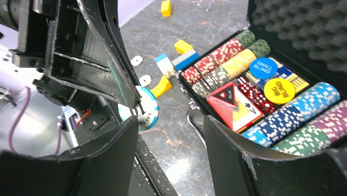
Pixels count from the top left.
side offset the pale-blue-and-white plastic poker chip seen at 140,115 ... 1 inch to the left
